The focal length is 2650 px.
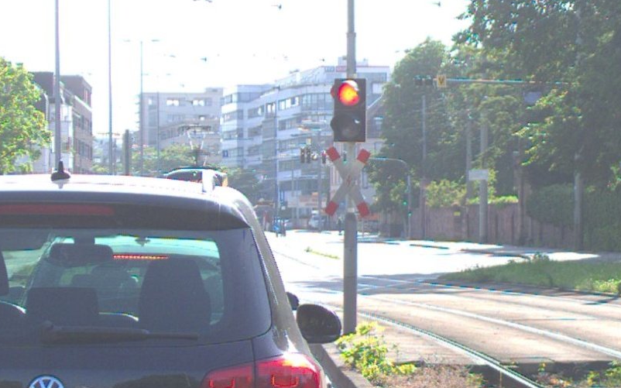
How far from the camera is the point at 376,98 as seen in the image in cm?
3070

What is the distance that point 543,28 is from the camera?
76.6 m

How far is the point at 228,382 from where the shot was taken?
765 centimetres

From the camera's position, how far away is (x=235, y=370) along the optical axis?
7.64 meters

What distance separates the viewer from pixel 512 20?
258 feet

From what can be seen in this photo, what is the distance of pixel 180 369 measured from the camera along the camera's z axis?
7681 millimetres

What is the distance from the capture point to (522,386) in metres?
24.6
